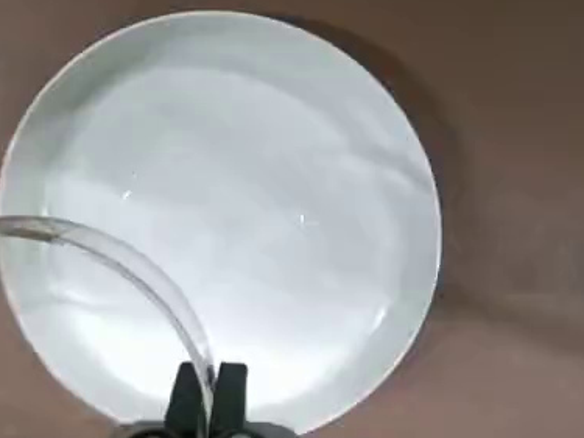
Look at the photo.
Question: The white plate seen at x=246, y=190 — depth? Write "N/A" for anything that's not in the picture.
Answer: Maybe 260 millimetres.

